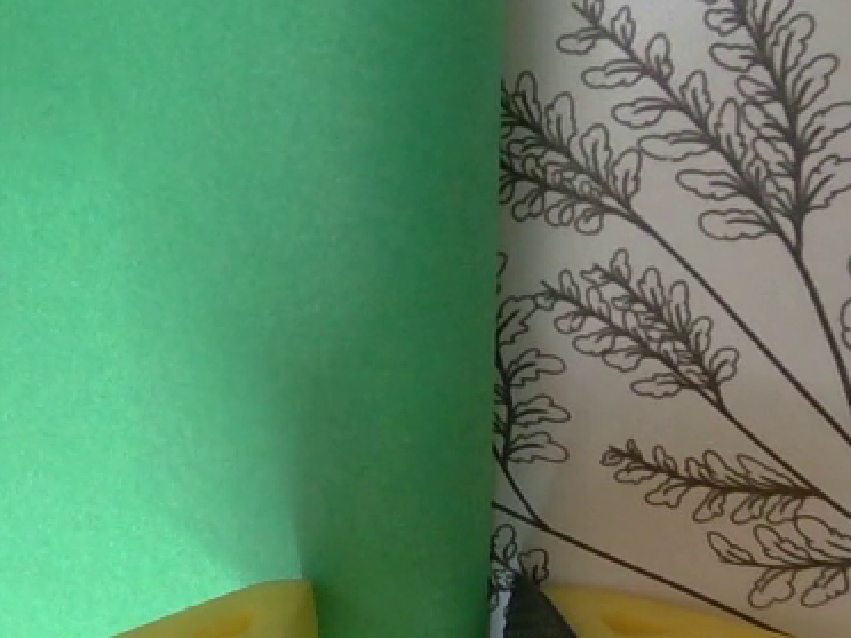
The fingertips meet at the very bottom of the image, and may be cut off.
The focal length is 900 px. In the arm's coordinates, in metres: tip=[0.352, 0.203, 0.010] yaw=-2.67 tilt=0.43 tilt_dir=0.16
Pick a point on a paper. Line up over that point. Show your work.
Paper: at (145, 186)
Spot straight below the gripper: (434, 616)
Offset right in the image ≈ -0.030 m
Offset up in the image ≈ 0.045 m
Image right, in the arm's axes = (cos(yaw), sin(yaw)) = (cos(-2.67), sin(-2.67)) = (-0.891, -0.454)
Image up, in the arm's axes = (-sin(yaw), cos(yaw)) = (0.454, -0.891)
Move = offset right · image right + offset up · image up = -0.030 · (-0.891, -0.454) + 0.045 · (0.454, -0.891) = (0.047, -0.026) m
New position = tip + move = (0.352, 0.203) + (0.047, -0.026) = (0.399, 0.177) m
Distance to move = √(0.047² + (-0.026)²) = 0.054 m
Lined up before moving (within 0.02 m)? 0.054 ≥ 0.02, so no
